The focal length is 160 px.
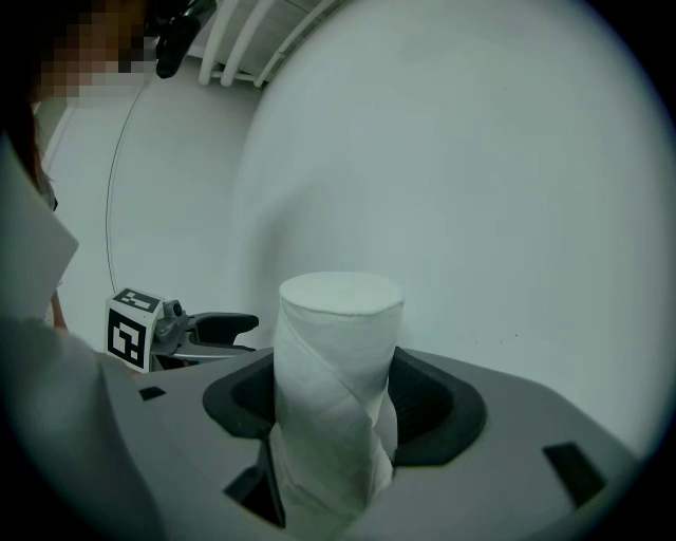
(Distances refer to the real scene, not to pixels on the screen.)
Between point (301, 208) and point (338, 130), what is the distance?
0.110m

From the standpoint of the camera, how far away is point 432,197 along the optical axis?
0.091 meters

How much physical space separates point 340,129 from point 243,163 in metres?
0.746

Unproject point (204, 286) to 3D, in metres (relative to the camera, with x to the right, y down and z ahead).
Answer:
(-0.760, 0.099, 0.740)

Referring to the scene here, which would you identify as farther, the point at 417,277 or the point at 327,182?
the point at 327,182

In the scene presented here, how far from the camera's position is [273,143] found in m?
0.327

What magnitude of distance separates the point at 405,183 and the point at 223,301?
873 millimetres

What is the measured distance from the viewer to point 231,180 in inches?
31.38

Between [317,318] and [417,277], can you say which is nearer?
[317,318]

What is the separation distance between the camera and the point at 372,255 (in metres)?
0.125

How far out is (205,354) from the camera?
5.19 inches

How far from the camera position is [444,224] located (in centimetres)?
8.6

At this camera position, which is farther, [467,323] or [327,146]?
[327,146]

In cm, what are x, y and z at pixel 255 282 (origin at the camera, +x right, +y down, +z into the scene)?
(-19.4, 3.1, 34.2)

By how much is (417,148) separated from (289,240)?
0.193 m

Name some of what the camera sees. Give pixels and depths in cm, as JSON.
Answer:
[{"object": "roll", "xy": [338, 380], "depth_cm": 7.2}]

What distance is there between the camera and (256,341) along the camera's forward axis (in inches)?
13.99

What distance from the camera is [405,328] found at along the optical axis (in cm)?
10.4
